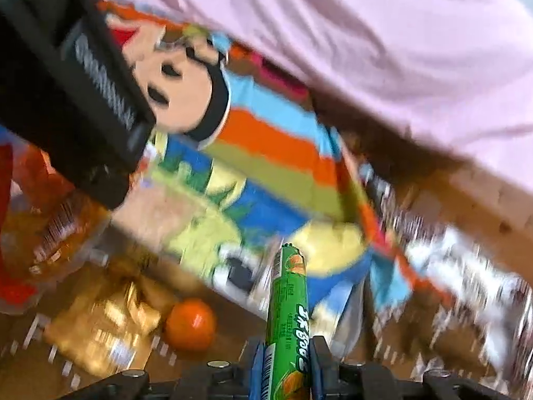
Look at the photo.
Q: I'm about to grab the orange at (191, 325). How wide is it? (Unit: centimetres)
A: Around 3.6 cm, I'd say.
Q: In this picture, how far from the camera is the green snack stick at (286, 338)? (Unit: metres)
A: About 0.132 m.
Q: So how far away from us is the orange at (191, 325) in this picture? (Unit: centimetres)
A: Close to 24.6 cm.
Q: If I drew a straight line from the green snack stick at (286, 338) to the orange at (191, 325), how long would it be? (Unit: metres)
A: I'd say 0.131 m.
